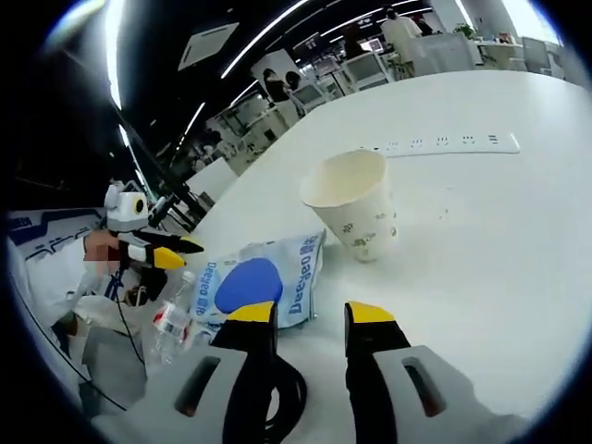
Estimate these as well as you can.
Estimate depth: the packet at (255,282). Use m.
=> around 0.207 m
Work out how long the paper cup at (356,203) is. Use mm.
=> around 89 mm
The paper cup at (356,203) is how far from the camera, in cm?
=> around 11.5 cm
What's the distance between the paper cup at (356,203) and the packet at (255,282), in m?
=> around 0.151 m
